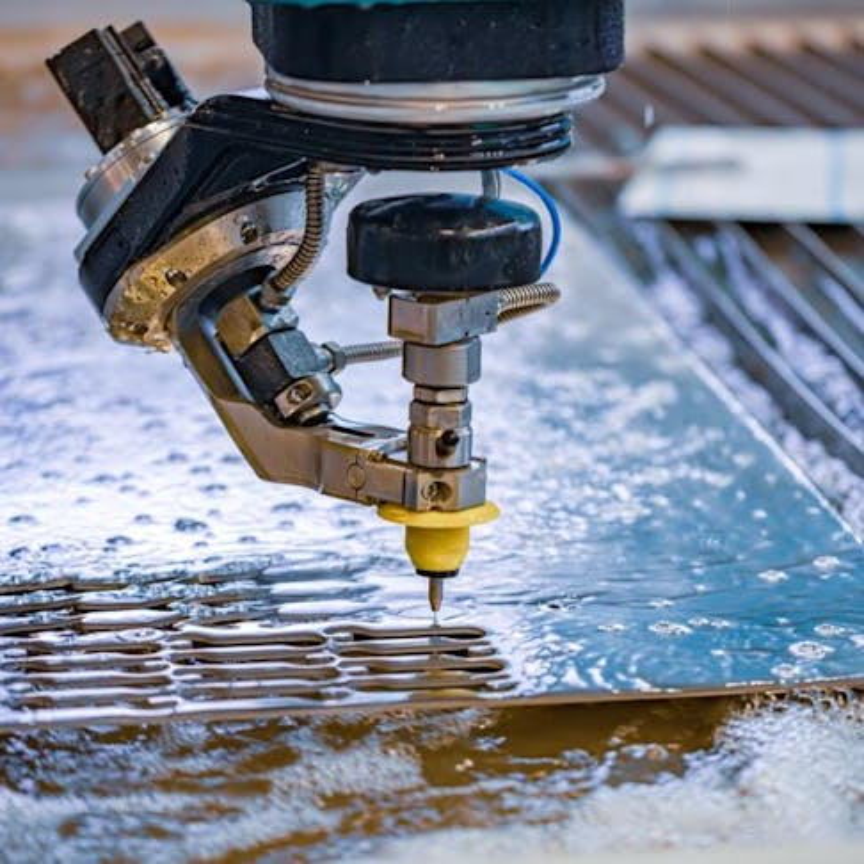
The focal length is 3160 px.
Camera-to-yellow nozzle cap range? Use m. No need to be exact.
About 1.6 m from the camera.
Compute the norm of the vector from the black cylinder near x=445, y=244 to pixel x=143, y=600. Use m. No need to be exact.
About 0.3 m apart.
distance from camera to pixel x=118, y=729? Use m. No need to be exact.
Looks like 1.6 m.
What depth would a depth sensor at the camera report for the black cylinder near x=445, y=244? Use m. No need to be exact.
Close to 1.5 m.
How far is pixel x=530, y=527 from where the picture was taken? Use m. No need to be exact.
Pixel x=530, y=527 sits about 1.8 m away.
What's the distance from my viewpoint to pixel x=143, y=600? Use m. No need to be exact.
I'd say 1.7 m.
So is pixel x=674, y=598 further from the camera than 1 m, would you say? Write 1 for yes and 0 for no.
1
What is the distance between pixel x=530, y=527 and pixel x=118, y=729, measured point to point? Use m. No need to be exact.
Close to 0.4 m.
